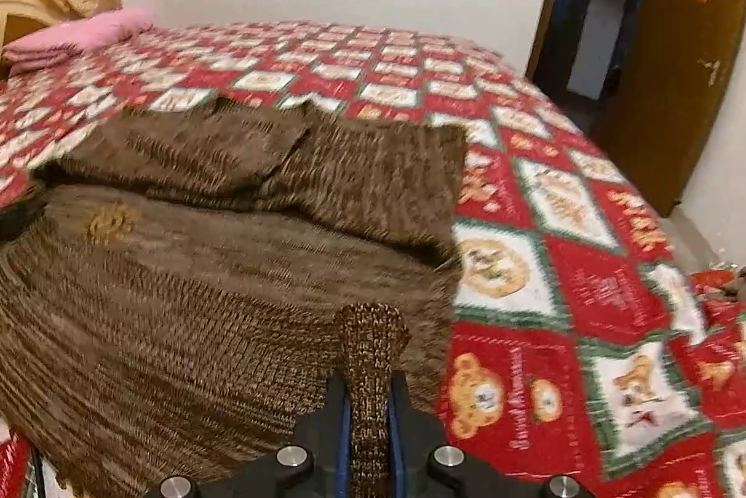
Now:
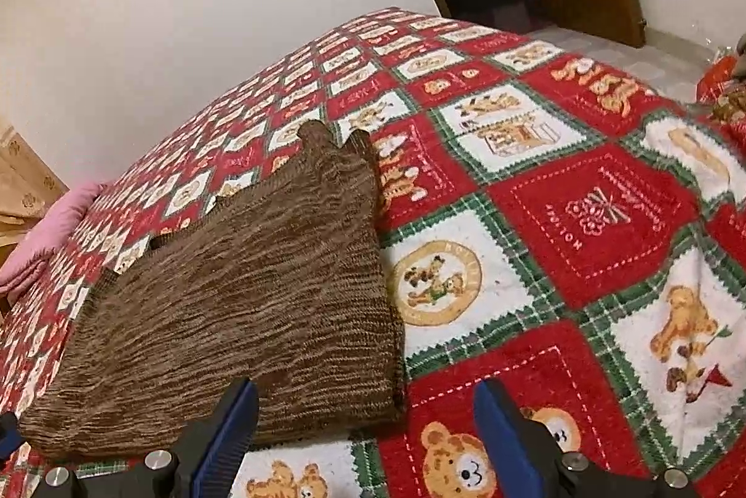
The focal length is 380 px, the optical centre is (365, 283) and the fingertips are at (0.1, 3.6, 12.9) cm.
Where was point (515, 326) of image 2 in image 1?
[539, 323]
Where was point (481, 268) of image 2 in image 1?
[527, 276]
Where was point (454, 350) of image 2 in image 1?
[494, 316]
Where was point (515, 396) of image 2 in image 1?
[527, 364]
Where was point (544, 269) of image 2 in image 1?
[568, 301]
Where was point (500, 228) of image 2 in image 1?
[546, 261]
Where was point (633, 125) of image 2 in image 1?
[648, 260]
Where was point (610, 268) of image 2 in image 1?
[605, 325]
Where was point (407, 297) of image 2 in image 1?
[469, 266]
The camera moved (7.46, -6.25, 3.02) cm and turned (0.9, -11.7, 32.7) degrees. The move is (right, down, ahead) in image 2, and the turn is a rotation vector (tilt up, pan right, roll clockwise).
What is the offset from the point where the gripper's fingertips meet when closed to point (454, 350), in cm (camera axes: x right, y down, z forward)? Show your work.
In image 1: (494, 316)
Lens distortion: small
Corrected for the turn = (494, 316) rotated by (-0.9, 11.7, -32.7) degrees = (583, 220)
Disparity in y = 220 - 350 = -130 px
Pixels from centre = 220 - 283 = -63 px
Depth = (focal length * move down - pixels from centre * move ahead) / disparity = (380 * (-6.25) - (-63) * 3.02) / (-130) = (-2375 - (-190.26)) / (-130) = -2184.74 / (-130) = 16.8 cm
Right of the camera ~ 4.1 cm
Down from the camera ~ 3.1 cm
Offset = (right, down, depth) - fingertips = (4.1, 3.1, 16.8) - (0.1, 3.6, 12.9) = (4.0, -0.5, 3.9) cm
Would closing now pinch that exact spot? no
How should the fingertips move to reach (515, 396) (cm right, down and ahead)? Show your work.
In image 1: (527, 364)
Lens distortion: too large to triangulate
Estimated depth ~ 13.6 cm
Right of the camera ~ 5.9 cm
Down from the camera ~ 4.4 cm
Offset = (right, down, depth) - fingertips = (5.9, 4.4, 13.6) - (0.1, 3.6, 12.9) = (5.8, 0.8, 0.7) cm
Would closing now pinch that exact spot? no
